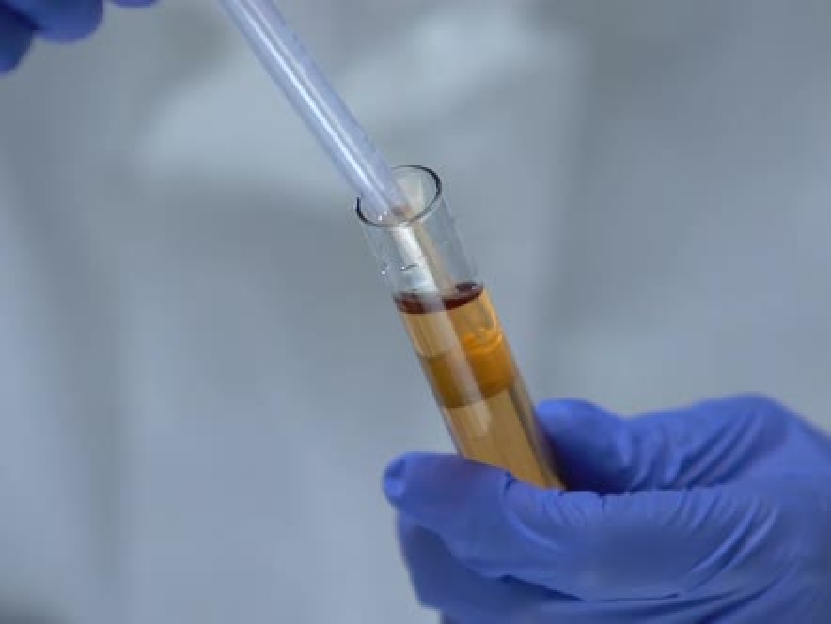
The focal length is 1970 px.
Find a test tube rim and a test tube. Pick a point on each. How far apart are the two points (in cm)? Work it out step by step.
Test tube rim: at (414, 217), depth ≈ 35.8 cm
Test tube: at (457, 333), depth ≈ 36.5 cm
Offset across the image ≈ 2.3 cm
Depth offset = 36.5 - 35.8 = 0.7 cm
Distance = √(offset across the image² + depth offset²) = √(2.3² + 0.7²) = 2.4 cm
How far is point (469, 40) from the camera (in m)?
0.482
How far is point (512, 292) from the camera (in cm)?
49.1
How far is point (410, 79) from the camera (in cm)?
47.9
